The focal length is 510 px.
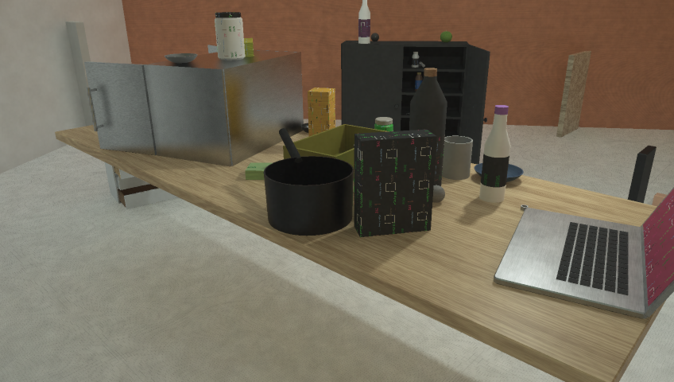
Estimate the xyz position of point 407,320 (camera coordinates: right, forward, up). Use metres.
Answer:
(0.254, 1.826, -0.466)

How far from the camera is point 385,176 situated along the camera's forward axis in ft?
3.372

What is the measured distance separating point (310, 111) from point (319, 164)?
1.352 feet

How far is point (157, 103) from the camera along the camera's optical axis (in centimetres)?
154.2

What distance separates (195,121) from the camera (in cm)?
150.5

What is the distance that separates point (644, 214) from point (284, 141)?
87.4cm

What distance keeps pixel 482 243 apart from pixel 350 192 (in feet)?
0.975

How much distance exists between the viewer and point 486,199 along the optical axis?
1240 mm

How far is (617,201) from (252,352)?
1174 millimetres

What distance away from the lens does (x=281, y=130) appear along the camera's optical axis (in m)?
1.340

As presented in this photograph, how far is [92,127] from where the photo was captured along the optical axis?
196.2 centimetres

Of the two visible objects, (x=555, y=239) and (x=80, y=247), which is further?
(x=80, y=247)

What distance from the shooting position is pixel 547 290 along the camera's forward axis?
0.854 m

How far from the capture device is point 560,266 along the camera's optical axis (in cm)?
92.4

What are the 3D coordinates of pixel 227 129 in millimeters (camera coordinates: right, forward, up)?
(-318, 1470, 179)

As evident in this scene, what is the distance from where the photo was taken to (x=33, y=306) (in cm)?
192.6

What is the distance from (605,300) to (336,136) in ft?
3.103

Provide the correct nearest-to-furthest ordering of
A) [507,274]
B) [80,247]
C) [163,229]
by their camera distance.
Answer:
[507,274] < [80,247] < [163,229]

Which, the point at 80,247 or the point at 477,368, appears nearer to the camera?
the point at 477,368

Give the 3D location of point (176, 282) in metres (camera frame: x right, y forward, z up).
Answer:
(-0.662, 2.081, -0.374)

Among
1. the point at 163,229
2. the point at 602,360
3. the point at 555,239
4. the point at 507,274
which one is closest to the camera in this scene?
the point at 602,360

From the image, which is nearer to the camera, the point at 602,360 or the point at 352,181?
the point at 602,360

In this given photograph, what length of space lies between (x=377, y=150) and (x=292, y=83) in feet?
2.806
